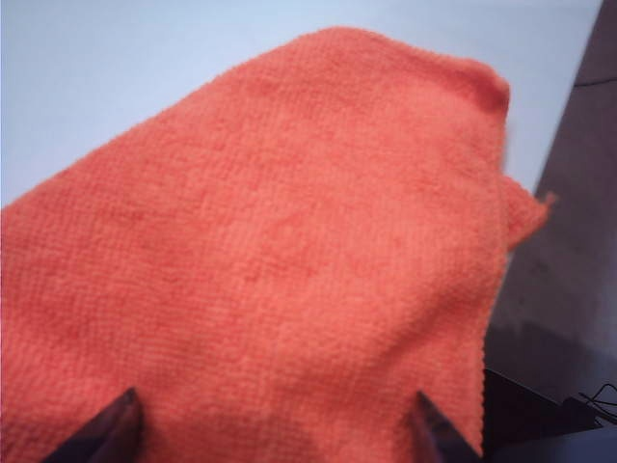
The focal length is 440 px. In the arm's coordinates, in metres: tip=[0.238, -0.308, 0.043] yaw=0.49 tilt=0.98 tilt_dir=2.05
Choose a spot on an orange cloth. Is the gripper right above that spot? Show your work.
Orange cloth: at (275, 259)
Spot straight below the gripper: (273, 408)
Offset right in the image ≈ -0.001 m
Offset up in the image ≈ 0.032 m
Image right, in the arm's axes = (cos(yaw), sin(yaw)) = (cos(0.49), sin(0.49)) = (0.882, 0.471)
Image up, in the arm's axes = (-sin(yaw), cos(yaw)) = (-0.471, 0.882)
Move = offset right × image right + offset up × image up = -0.001 × (0.882, 0.471) + 0.032 × (-0.471, 0.882) = (-0.016, 0.028) m
Goal = tip + move = (0.238, -0.308) + (-0.016, 0.028) = (0.222, -0.280) m
Length of the move = √((-0.016)² + 0.028²) = 0.032 m
Lined up (within 0.02 m)? 0.032 ≥ 0.02, so no
